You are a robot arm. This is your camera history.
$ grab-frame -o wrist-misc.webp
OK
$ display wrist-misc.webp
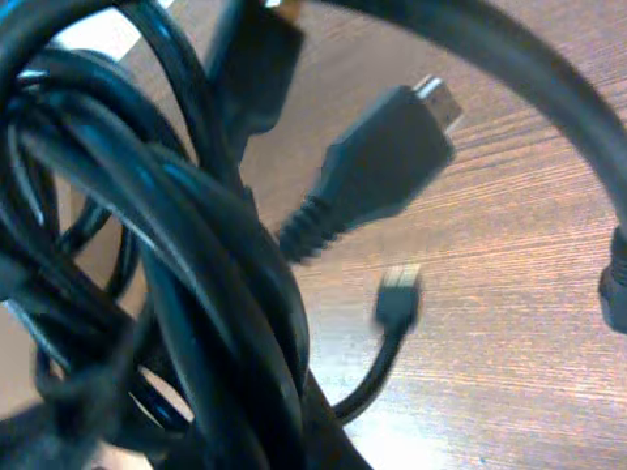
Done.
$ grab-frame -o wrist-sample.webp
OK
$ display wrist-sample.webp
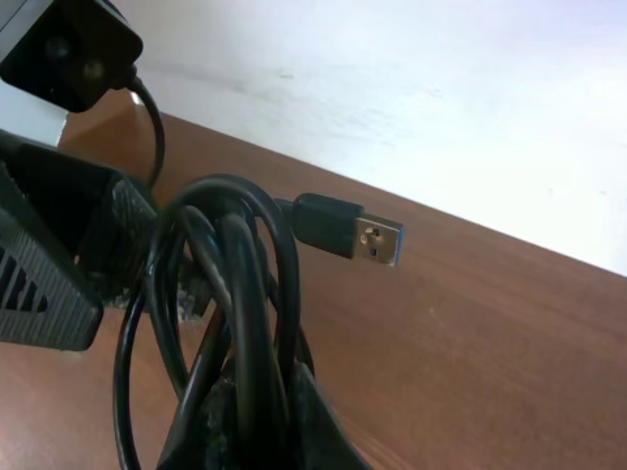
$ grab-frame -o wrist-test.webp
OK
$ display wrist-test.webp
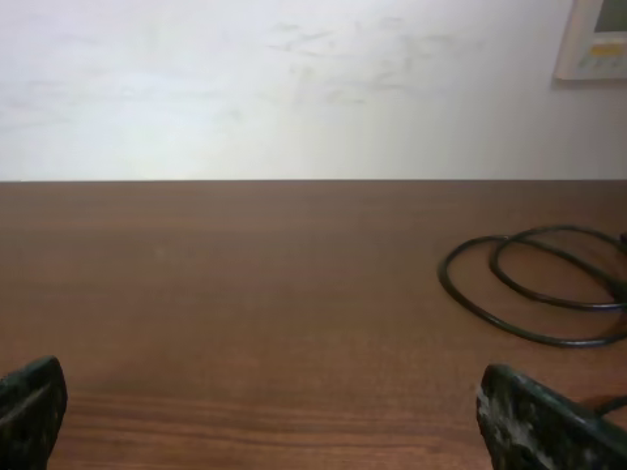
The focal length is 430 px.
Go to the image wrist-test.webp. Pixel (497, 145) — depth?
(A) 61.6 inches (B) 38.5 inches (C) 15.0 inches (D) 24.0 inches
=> (D)
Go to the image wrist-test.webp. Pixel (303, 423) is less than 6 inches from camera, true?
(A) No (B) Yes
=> (A)
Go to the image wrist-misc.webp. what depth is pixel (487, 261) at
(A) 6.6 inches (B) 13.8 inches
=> (B)
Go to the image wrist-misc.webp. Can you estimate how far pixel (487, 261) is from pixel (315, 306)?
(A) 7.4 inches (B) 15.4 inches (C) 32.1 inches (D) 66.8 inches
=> (A)
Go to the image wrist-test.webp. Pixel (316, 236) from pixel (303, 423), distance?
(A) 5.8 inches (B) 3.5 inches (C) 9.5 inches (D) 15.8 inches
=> (C)
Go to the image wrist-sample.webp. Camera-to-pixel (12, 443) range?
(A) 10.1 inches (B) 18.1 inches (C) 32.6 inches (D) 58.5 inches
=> (B)
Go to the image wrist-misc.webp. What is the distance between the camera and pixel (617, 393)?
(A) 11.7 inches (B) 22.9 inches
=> (A)
